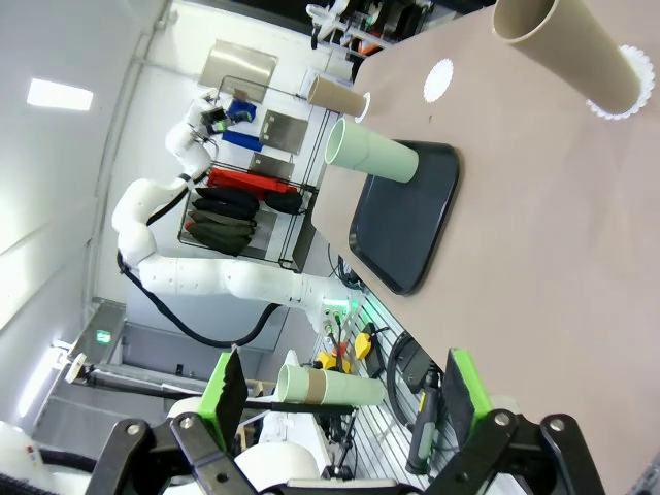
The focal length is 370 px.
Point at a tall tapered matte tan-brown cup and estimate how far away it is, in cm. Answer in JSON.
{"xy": [328, 95], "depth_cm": 96.6}
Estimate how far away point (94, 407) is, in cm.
278.5
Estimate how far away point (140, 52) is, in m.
3.51
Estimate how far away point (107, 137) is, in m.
3.61
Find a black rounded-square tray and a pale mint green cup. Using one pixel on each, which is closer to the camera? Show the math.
Black rounded-square tray: at (399, 219), depth ≈ 69.3 cm
Pale mint green cup: at (356, 149), depth ≈ 61.2 cm
Comparison: 61.2 < 69.3
Closer: pale mint green cup
